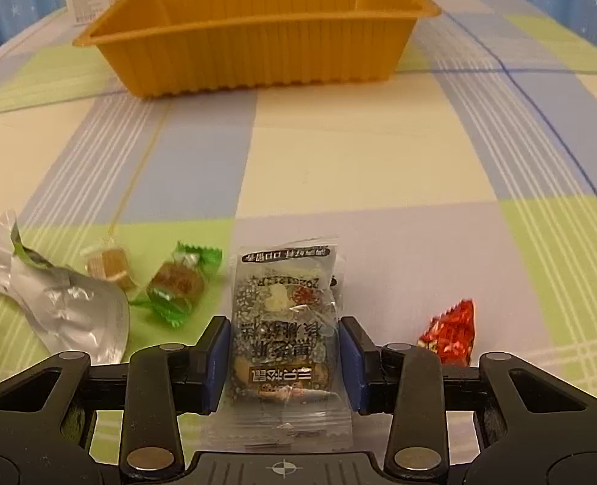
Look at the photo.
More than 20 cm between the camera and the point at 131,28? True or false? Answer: True.
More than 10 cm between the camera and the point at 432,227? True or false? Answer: True.
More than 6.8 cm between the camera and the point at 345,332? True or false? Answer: True.
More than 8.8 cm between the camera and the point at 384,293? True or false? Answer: True.
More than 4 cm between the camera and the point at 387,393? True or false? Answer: True.
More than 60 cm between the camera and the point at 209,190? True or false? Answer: False.
